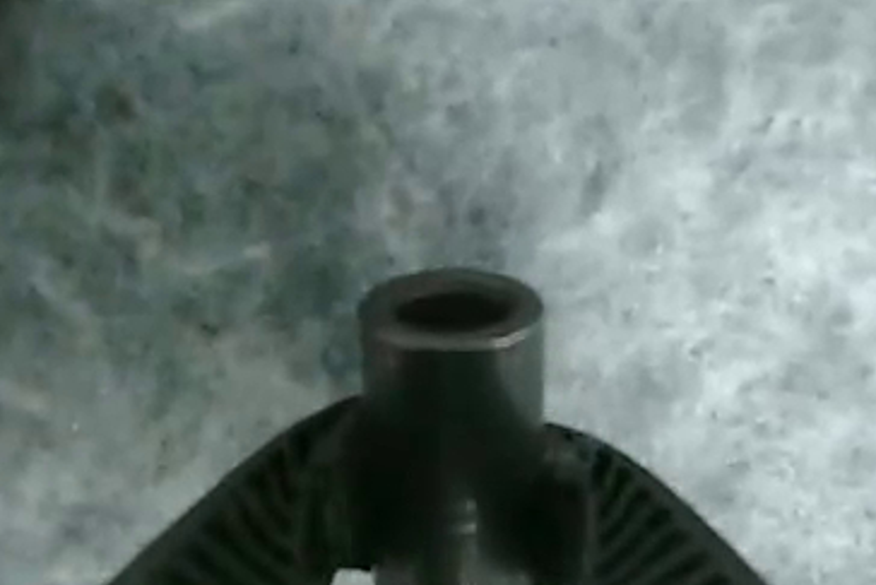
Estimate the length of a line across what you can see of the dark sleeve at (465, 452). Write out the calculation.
Real size: about 2.0 cm
Opposite edges: (353, 475), (544, 437)
Size in pixels = sqrt((544 - 353)^2 + (475 - 437)^2) = 195 px
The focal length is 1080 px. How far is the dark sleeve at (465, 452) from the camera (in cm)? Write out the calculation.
Distance from the camera = focal length * real size / size in pixels = 1080 * 2.0 / 195 = 11.1 cm
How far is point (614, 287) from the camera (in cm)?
14.0
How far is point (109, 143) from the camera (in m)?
0.145
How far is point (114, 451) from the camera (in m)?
0.151
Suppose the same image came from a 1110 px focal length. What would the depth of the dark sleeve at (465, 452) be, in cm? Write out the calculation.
Distance from the camera = focal length * real size / size in pixels = 1110 * 2.0 / 195 = 11.4 cm
